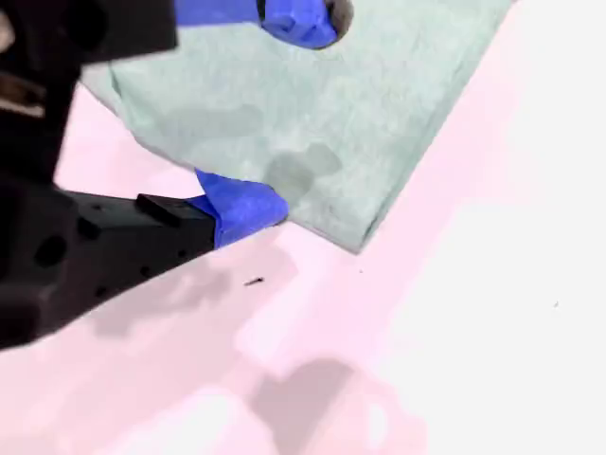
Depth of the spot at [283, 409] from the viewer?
13.8cm.
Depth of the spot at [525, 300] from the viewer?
13.2cm.
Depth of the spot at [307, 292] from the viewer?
14.3cm.
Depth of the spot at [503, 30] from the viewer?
14.4cm.
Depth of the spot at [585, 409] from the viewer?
12.4cm.
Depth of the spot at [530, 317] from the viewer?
13.1cm.
